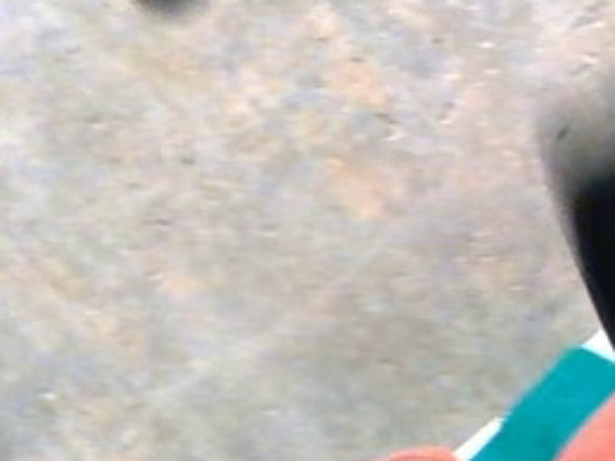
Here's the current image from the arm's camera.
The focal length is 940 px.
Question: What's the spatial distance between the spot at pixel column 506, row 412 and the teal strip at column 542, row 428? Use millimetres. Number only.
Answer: 57

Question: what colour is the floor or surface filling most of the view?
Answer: mottled greyish beige

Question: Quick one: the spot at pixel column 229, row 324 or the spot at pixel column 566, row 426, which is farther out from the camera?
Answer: spot at pixel column 229, row 324

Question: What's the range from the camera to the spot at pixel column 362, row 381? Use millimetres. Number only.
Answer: 524

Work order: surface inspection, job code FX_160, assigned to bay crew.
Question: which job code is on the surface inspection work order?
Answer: The job code is FX_160.

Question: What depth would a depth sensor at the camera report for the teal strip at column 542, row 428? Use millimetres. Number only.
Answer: 467

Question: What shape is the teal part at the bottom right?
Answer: a straight-edged slanted band

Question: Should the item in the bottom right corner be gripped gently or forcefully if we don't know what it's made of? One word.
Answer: Gently

